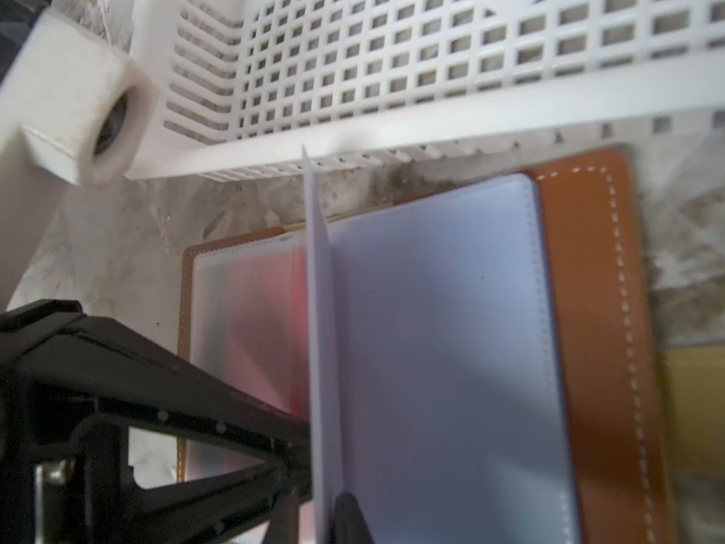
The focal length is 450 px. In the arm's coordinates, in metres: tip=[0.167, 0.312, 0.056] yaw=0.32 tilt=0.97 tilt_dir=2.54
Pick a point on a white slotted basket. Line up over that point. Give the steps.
White slotted basket: pixel (376, 12)
Spot straight below the gripper: (399, 490)
Gap right in the picture ≈ 0.002 m
Gap up in the picture ≈ 0.137 m
Picture right, in the arm's axes = (cos(yaw), sin(yaw)) = (cos(0.32), sin(0.32)) = (0.949, 0.315)
Picture up, in the arm's axes = (-sin(yaw), cos(yaw)) = (-0.315, 0.949)
Move = gap right × picture right + gap up × picture up = 0.002 × (0.949, 0.315) + 0.137 × (-0.315, 0.949) = (-0.041, 0.131) m
Goal = tip + move = (0.167, 0.312) + (-0.041, 0.131) = (0.126, 0.443) m
Distance to move = √((-0.041)² + 0.131²) = 0.137 m
Lined up already (within 0.02 m)? 0.137 ≥ 0.02, so no
